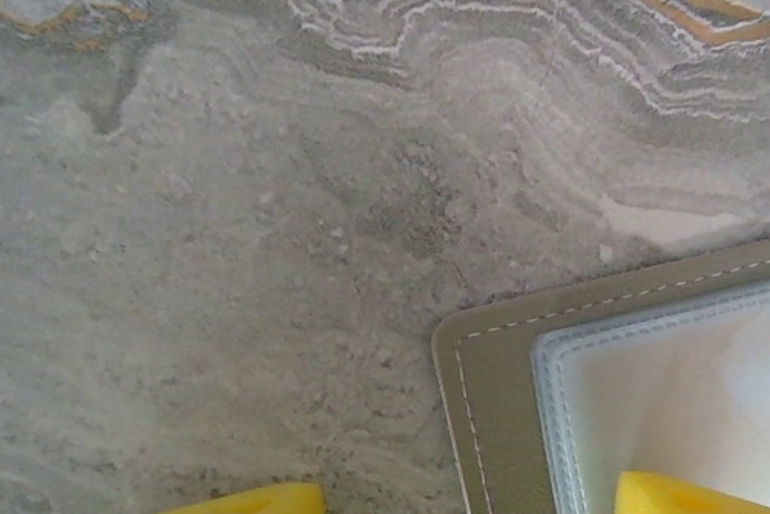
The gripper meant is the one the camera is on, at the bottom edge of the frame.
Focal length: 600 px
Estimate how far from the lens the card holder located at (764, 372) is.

10.2 centimetres

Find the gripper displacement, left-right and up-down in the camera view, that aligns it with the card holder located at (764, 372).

right: 5.1 centimetres and up: 1.4 centimetres

